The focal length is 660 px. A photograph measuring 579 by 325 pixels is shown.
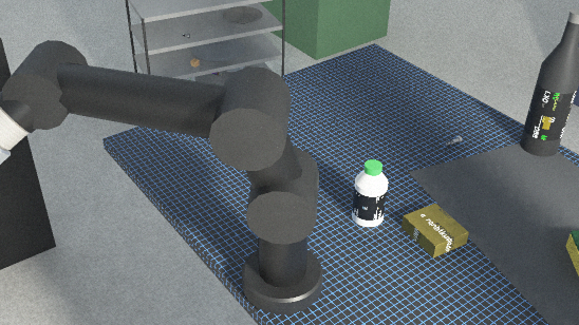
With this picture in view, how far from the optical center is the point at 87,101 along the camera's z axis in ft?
3.079

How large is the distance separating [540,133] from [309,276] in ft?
2.000

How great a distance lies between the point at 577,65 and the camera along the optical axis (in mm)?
1253

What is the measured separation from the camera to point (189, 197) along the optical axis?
1239 millimetres

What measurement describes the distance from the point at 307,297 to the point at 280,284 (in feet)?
0.151

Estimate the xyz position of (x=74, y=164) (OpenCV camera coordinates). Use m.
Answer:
(-0.929, 0.007, 2.832)

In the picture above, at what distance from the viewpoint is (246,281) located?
3.368ft

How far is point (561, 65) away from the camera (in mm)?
1252

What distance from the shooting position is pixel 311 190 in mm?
919

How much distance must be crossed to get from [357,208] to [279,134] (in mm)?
386

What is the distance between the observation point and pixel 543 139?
134.2 centimetres

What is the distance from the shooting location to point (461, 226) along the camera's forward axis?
114.8 cm

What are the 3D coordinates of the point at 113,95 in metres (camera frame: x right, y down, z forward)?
(-0.246, -0.094, 0.917)

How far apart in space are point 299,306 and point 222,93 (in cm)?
36.0

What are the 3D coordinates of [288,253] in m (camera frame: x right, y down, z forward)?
(-0.001, 0.135, 0.975)

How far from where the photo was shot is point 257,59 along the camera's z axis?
8.988 ft
